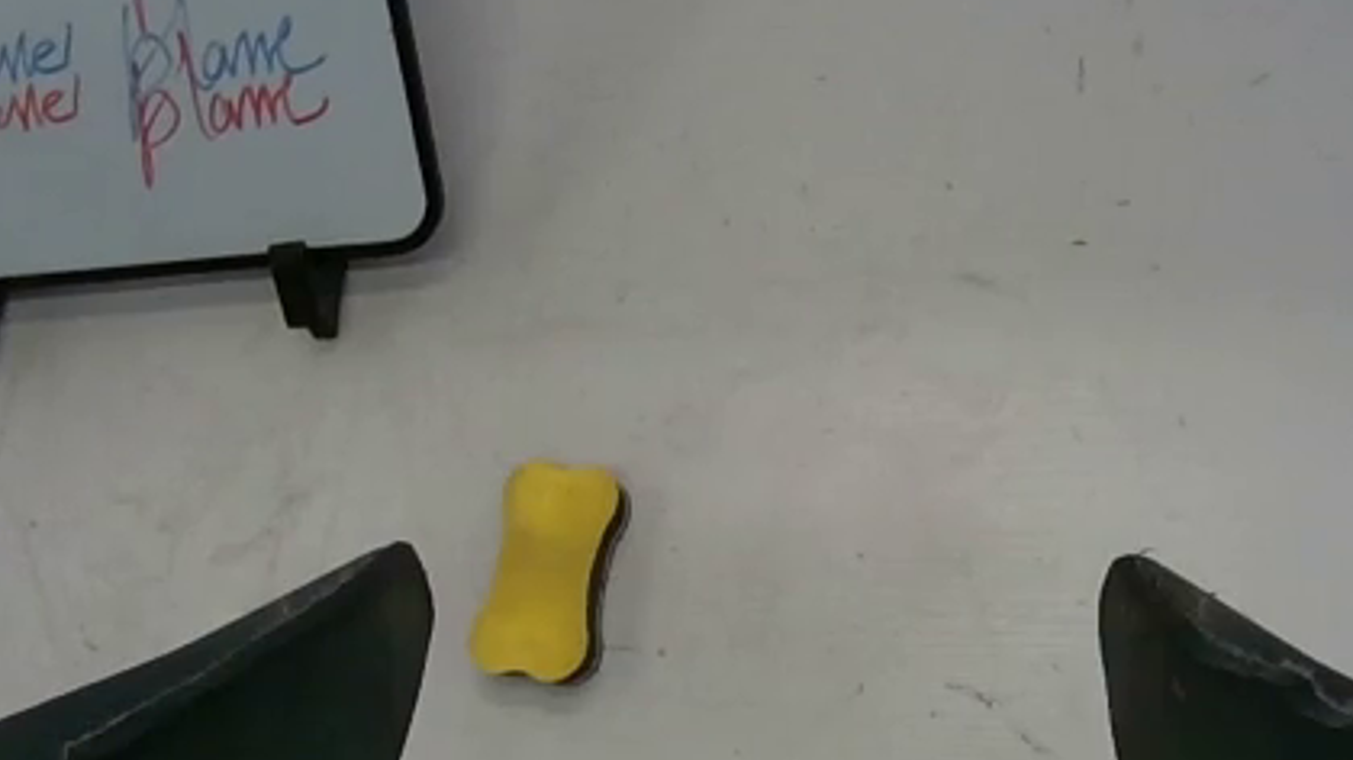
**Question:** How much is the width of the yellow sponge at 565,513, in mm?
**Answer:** about 35 millimeters

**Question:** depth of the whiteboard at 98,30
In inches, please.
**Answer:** about 17.1 inches

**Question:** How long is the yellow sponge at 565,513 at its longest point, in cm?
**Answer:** about 6.9 centimeters

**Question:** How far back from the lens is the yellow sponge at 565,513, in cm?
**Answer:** about 41.8 centimeters

